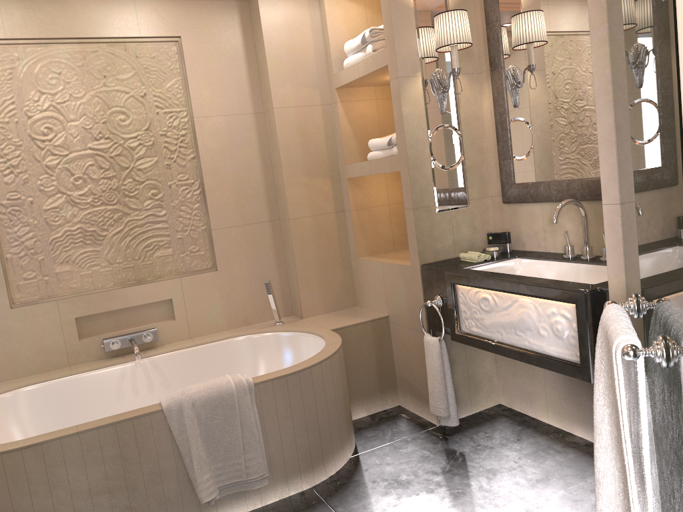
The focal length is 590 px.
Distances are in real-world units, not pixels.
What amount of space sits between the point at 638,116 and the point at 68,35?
2.73m

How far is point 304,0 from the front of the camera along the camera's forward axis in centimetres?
342

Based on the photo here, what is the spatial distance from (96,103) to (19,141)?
42 cm

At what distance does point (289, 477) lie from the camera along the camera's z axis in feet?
8.41

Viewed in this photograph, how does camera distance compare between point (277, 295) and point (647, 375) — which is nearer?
point (647, 375)

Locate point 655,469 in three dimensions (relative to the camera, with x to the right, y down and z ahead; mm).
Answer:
(692, 472, 1305)

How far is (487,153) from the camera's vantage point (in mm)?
3113

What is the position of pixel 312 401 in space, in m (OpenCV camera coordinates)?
(-0.13, 0.64, 2.61)

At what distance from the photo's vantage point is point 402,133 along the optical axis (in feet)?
9.52

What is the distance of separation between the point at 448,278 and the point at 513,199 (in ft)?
1.95

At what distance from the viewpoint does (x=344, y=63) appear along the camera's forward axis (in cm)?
334

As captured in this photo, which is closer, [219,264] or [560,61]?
[560,61]

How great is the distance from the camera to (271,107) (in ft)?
11.1

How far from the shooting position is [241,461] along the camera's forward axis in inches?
94.7

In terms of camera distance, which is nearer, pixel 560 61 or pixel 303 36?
pixel 560 61

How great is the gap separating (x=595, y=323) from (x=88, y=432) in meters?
1.86

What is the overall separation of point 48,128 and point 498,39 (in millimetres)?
2305

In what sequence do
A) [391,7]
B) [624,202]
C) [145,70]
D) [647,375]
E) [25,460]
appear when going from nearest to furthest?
[647,375] < [624,202] < [25,460] < [391,7] < [145,70]

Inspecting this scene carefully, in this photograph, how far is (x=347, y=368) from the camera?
3.25 metres

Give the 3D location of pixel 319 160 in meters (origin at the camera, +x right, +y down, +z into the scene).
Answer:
(-0.13, -0.57, 3.52)

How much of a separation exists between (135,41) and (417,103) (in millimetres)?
1568

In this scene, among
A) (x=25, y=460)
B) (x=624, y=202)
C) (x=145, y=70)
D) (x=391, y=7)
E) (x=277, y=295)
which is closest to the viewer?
(x=624, y=202)

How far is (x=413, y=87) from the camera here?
9.48 feet
